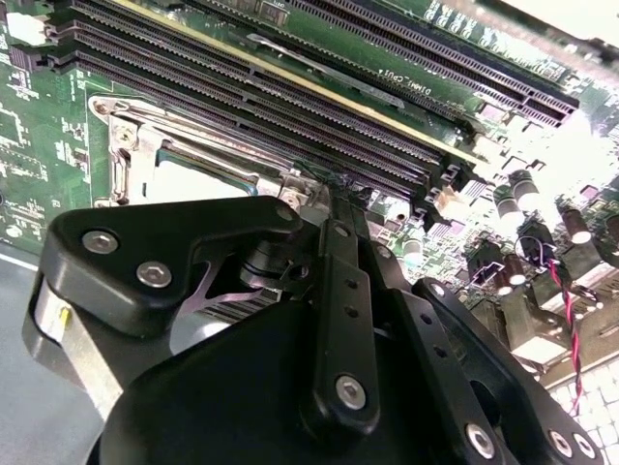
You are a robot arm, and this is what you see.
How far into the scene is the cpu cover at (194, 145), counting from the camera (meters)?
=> About 0.15 meters.
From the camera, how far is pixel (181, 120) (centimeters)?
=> About 14 centimeters.
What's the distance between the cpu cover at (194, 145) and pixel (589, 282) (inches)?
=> About 6 inches.
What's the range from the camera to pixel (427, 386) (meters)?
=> About 0.07 meters.
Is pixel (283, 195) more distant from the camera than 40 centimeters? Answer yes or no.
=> No.
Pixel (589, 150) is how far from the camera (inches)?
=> About 5 inches.
